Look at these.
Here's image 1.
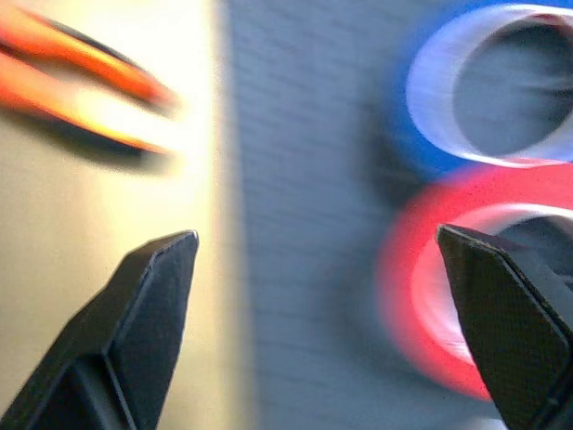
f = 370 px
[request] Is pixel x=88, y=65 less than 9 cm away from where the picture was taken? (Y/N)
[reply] N
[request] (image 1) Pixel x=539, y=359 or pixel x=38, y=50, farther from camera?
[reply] pixel x=38, y=50
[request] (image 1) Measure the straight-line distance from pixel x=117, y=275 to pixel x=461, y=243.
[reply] 7.8 cm
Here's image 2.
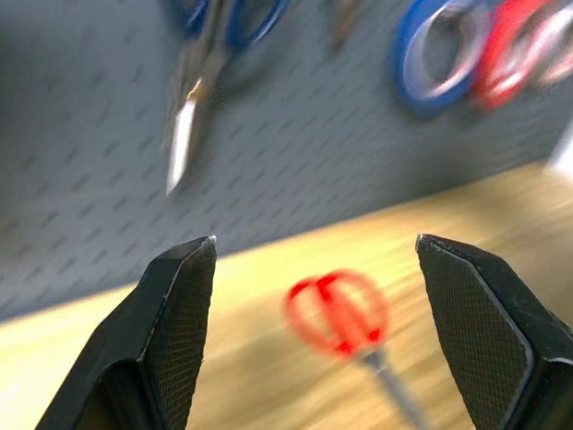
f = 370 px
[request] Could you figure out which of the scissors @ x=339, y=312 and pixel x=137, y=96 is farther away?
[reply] the scissors @ x=339, y=312
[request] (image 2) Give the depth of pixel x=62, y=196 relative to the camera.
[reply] 26.5 cm
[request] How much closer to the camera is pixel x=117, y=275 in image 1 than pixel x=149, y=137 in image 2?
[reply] 20.0 cm
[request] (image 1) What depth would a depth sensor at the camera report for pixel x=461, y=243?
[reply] 8.9 cm
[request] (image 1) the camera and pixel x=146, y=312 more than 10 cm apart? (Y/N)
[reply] N
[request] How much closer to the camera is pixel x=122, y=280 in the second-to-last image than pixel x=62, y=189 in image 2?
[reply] 19.2 cm
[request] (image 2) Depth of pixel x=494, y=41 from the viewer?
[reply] 35.0 cm
